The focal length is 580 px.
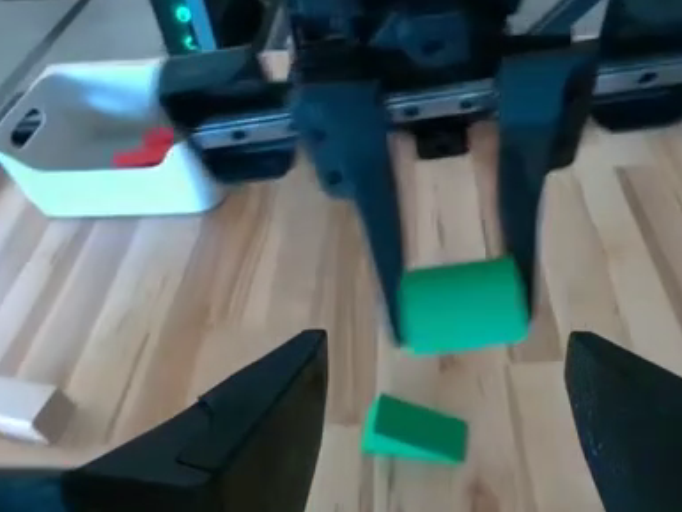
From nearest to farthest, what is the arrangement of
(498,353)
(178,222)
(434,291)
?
(434,291) < (498,353) < (178,222)

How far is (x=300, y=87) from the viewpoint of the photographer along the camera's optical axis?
0.173 meters

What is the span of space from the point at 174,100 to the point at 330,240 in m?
0.323

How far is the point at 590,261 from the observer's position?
1.466 feet

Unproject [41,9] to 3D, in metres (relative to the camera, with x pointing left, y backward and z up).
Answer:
(1.582, -3.240, 1.314)

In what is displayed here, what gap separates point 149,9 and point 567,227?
3156 millimetres

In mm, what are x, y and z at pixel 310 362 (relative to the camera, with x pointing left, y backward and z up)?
(4, -90, -16)

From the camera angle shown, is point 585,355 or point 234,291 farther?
point 234,291

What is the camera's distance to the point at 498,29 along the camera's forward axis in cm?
18.1

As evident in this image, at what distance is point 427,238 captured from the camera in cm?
49.0

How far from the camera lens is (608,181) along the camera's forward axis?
51.1 cm

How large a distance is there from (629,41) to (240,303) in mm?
354

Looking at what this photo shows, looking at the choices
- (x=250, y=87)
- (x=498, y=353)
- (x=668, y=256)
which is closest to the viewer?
(x=250, y=87)

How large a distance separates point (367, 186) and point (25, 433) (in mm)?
334

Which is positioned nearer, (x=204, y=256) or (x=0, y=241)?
(x=204, y=256)

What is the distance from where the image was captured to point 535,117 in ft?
0.543

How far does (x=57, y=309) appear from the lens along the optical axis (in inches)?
19.31

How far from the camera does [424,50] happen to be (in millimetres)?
181

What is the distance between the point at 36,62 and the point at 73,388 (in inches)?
110.36

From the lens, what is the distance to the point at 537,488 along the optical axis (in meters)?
0.331

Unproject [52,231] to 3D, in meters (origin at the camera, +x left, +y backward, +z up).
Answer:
(0.265, -0.562, 0.023)

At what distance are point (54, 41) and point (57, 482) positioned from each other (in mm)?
3362
